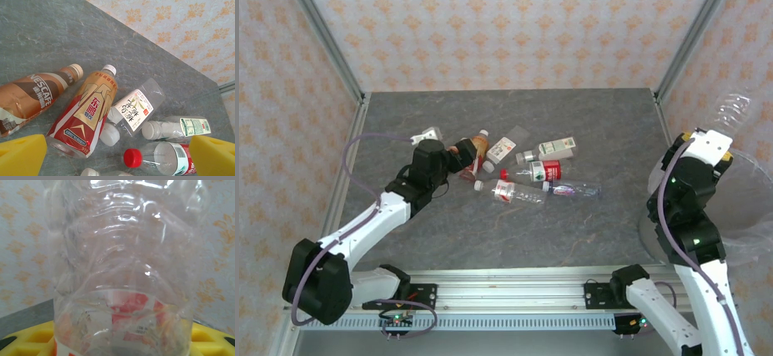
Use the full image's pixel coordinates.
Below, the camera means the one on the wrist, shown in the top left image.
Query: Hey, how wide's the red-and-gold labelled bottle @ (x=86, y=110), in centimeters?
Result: roughly 6.2 centimeters
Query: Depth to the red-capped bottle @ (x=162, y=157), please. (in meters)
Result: roughly 0.279 meters
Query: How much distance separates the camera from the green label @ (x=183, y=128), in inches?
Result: roughly 13.0 inches
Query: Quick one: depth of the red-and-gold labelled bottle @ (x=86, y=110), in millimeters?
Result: roughly 215 millimeters
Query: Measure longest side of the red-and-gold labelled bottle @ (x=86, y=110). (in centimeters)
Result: roughly 18.3 centimeters
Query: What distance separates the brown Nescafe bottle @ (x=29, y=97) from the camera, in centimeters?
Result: roughly 18.4 centimeters
